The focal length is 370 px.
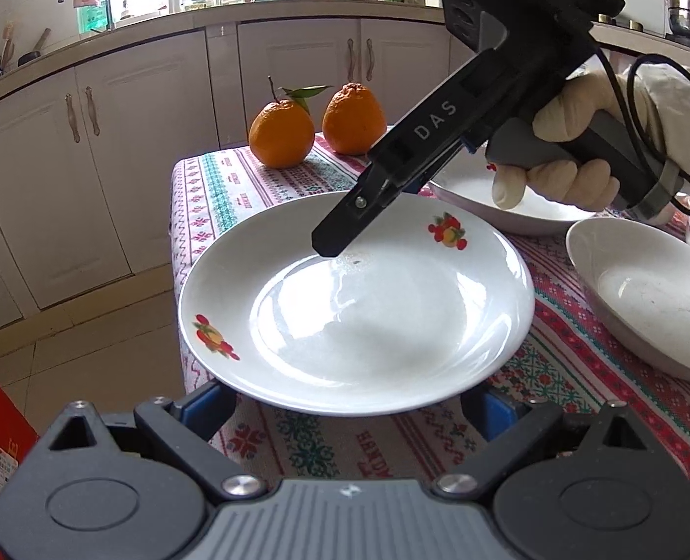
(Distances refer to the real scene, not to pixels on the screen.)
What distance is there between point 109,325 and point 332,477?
1.16m

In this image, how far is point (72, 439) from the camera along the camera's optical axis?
0.07 metres

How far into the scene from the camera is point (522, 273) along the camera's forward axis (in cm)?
16.2

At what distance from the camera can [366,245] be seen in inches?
9.03

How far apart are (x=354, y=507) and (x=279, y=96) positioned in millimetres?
1091

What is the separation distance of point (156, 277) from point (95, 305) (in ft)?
0.79

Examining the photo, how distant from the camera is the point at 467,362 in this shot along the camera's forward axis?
146 millimetres

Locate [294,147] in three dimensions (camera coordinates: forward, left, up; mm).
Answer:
(398, 58, 151)

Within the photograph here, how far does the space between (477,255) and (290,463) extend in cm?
14.4

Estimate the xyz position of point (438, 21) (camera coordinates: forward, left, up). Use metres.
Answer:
(1.004, -0.317, 0.890)

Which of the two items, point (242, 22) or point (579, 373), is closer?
point (579, 373)

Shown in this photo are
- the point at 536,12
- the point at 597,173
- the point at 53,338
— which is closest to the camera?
the point at 536,12

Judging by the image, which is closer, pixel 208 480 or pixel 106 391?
pixel 208 480

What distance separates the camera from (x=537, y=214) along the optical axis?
1.045ft

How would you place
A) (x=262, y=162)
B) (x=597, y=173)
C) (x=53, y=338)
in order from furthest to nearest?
(x=53, y=338) → (x=262, y=162) → (x=597, y=173)

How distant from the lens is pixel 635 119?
14.6cm

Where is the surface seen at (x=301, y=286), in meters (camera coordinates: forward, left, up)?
(0.206, 0.024, -0.004)

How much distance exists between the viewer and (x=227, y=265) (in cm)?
19.8

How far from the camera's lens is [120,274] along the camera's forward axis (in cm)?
101.5

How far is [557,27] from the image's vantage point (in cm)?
12.3

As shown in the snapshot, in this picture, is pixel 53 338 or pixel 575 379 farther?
pixel 53 338

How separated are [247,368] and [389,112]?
1.21 metres

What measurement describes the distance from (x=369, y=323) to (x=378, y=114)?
33.3 centimetres
